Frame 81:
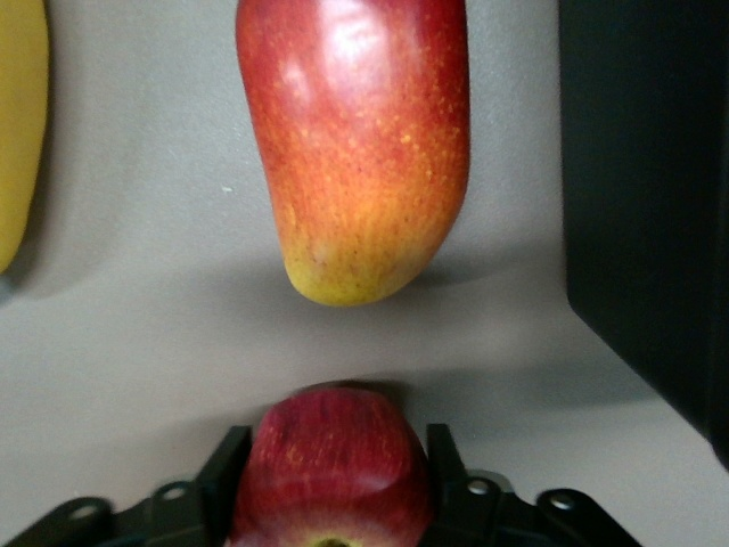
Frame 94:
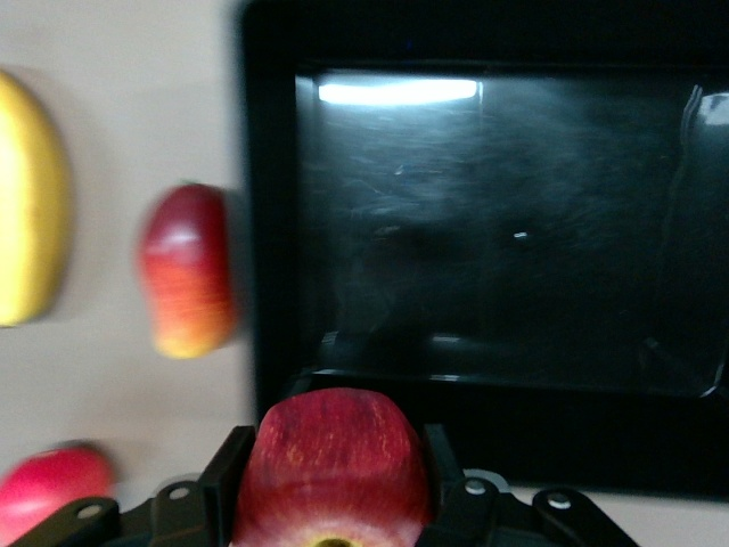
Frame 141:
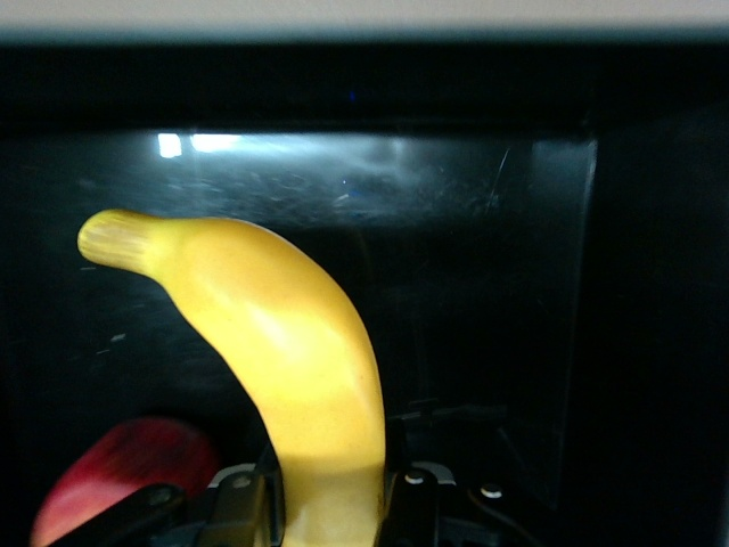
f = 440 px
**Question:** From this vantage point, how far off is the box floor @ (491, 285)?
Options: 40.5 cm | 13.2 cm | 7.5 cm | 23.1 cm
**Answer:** 23.1 cm

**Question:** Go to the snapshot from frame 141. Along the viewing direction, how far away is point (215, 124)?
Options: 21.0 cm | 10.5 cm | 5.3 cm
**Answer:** 21.0 cm

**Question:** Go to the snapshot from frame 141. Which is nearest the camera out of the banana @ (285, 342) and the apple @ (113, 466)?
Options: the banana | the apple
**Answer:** the banana

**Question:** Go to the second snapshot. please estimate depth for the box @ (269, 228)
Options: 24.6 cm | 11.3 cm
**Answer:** 24.6 cm

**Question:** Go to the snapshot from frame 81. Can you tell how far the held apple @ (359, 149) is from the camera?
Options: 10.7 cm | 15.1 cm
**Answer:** 10.7 cm

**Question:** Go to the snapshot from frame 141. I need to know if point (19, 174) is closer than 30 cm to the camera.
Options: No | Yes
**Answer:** Yes

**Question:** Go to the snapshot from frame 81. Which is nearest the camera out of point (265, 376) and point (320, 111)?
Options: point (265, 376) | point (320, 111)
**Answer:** point (320, 111)

